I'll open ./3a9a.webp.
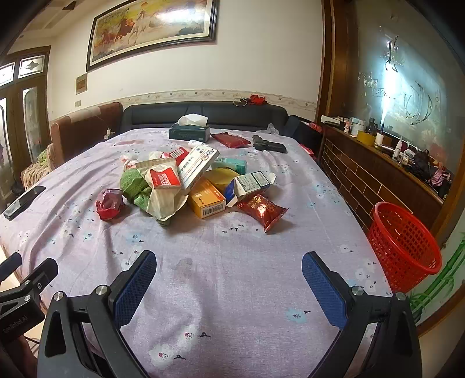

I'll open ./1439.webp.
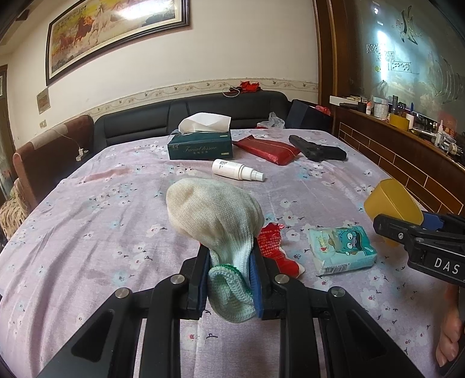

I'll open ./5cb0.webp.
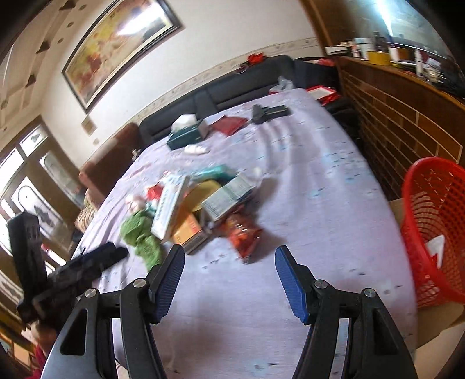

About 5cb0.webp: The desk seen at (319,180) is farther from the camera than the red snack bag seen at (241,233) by 35 mm.
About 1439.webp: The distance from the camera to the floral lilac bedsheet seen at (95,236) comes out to 210 mm.
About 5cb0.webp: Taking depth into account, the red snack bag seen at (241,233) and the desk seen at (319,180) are 146 mm apart.
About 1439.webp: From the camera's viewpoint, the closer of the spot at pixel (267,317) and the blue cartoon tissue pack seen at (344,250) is the spot at pixel (267,317).
